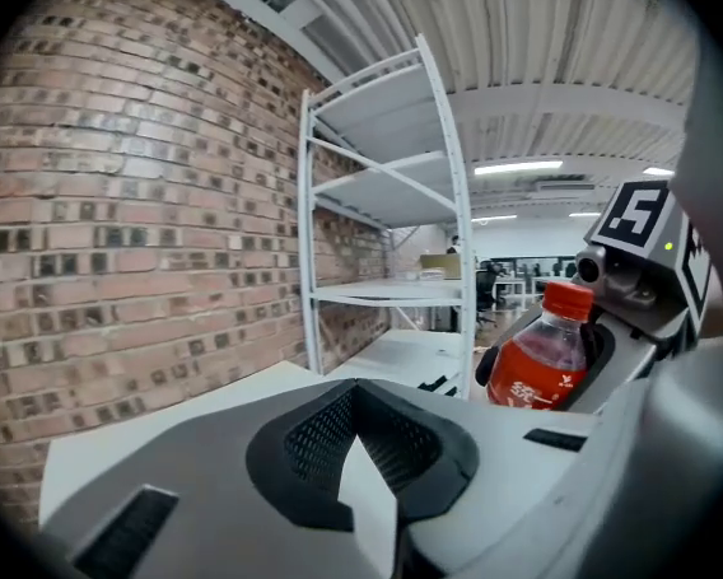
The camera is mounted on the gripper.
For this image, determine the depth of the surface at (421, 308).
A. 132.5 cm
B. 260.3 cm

B

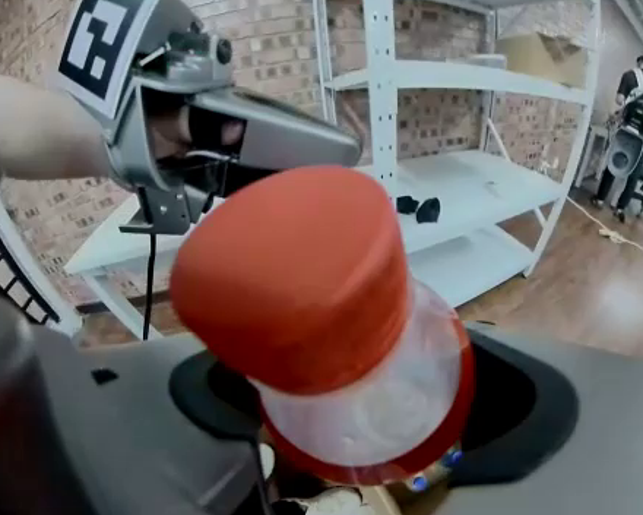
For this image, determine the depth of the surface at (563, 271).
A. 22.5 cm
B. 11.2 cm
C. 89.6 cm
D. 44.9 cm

C

